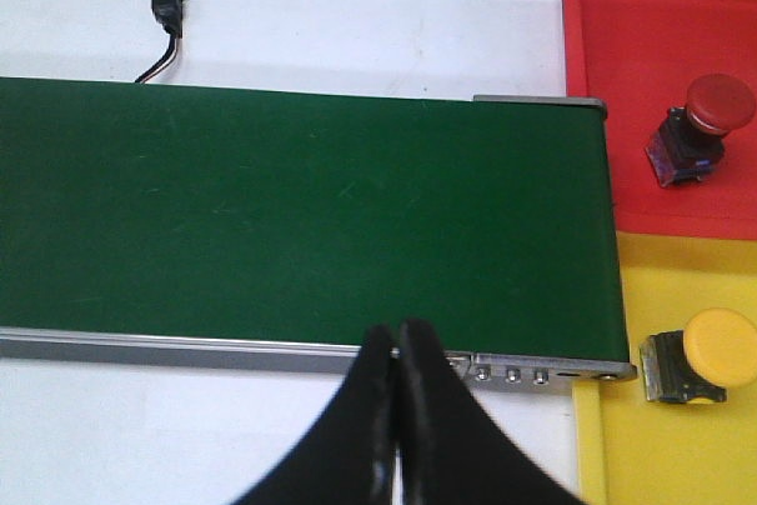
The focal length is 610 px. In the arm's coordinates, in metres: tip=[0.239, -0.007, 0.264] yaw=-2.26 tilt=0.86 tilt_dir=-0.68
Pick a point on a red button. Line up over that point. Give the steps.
Red button: pixel (720, 103)
Going straight down, the gripper lands at: (417, 485)
Error right in the picture ≈ 0.180 m
Error up in the picture ≈ 0.191 m
Picture right, in the arm's axes = (cos(yaw), sin(yaw)) = (cos(-2.26), sin(-2.26)) = (-0.636, -0.772)
Picture up, in the arm's axes = (-sin(yaw), cos(yaw)) = (0.772, -0.636)
Move = error right × picture right + error up × picture up = 0.180 × (-0.636, -0.772) + 0.191 × (0.772, -0.636) = (0.033, -0.260) m
Goal = tip + move = (0.239, -0.007) + (0.033, -0.260) = (0.272, -0.267) m
Length of the move = √(0.033² + (-0.260)²) = 0.262 m
Lined up before moving (within 0.02 m)? 0.262 ≥ 0.02, so no
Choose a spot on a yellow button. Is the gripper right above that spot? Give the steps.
Yellow button: pixel (726, 346)
Going straight down, the gripper lands at: (417, 485)
Error right in the picture ≈ 0.149 m
Error up in the picture ≈ 0.052 m
Picture right, in the arm's axes = (cos(yaw), sin(yaw)) = (cos(-2.26), sin(-2.26)) = (-0.636, -0.772)
Picture up, in the arm's axes = (-sin(yaw), cos(yaw)) = (0.772, -0.636)
Move = error right × picture right + error up × picture up = 0.149 × (-0.636, -0.772) + 0.052 × (0.772, -0.636) = (-0.055, -0.148) m
Goal = tip + move = (0.239, -0.007) + (-0.055, -0.148) = (0.184, -0.155) m
Length of the move = √((-0.055)² + (-0.148)²) = 0.158 m
Lined up (within 0.02 m)? 0.158 ≥ 0.02, so no
